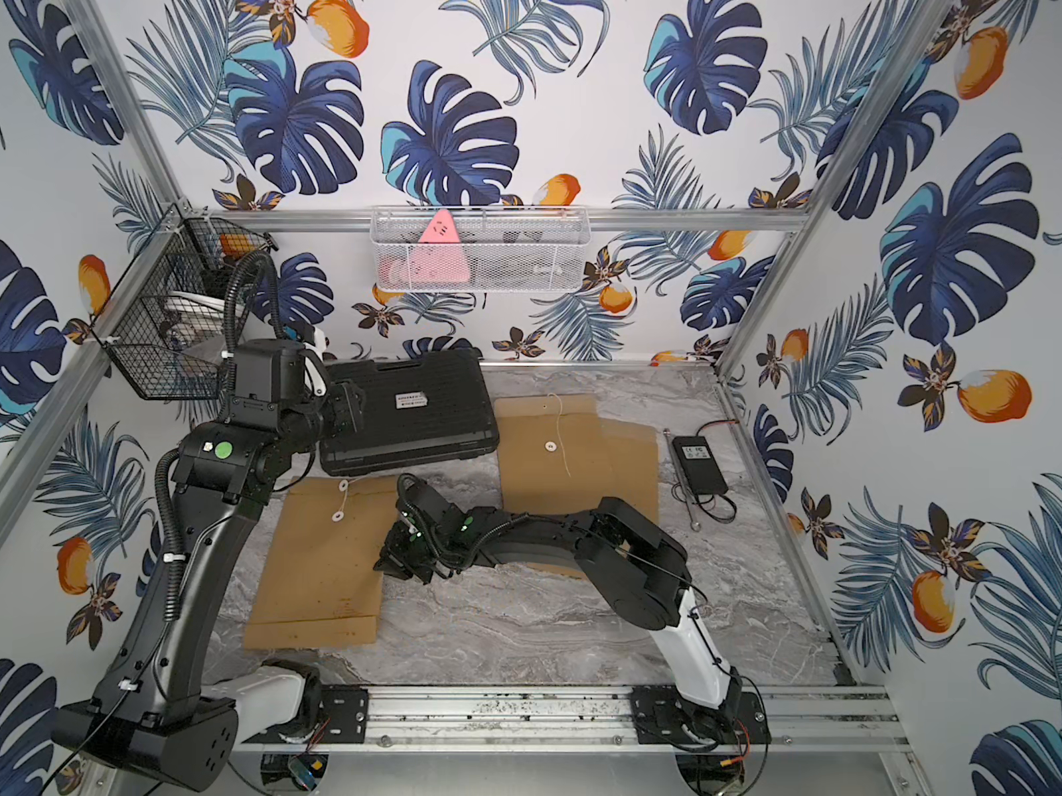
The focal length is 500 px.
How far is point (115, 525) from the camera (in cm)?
79.6
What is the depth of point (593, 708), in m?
0.773
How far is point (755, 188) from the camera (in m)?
0.930
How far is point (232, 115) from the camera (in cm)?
82.2
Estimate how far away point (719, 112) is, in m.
0.819
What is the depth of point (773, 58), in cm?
76.6
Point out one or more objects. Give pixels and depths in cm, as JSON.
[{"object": "pink triangular power strip", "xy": [438, 257], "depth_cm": 93.0}]
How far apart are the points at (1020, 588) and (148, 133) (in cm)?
138.6
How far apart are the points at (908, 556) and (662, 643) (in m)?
0.460
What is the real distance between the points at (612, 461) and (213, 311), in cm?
80.9
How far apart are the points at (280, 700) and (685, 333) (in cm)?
113.0
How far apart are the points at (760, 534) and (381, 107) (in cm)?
103.1
